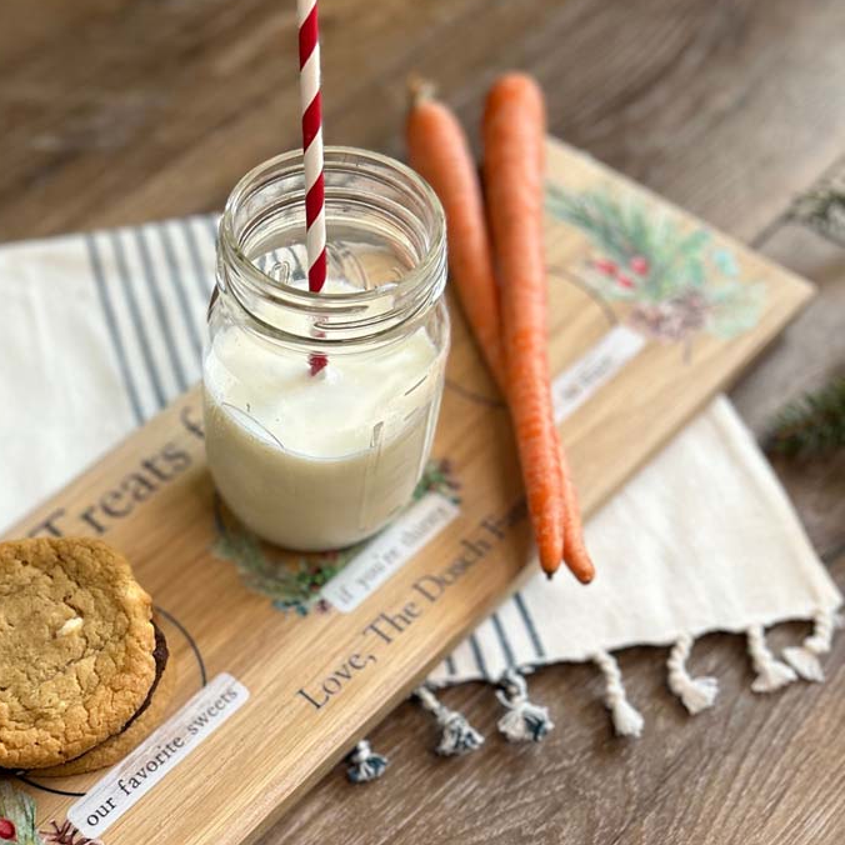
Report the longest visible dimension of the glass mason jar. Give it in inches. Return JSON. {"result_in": 4.7}
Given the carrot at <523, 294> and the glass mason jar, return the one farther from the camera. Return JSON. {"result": "carrot"}
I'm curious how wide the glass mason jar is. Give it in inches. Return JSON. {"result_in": 2.7}
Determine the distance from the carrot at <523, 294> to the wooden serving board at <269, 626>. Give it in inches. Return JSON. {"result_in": 5.8}
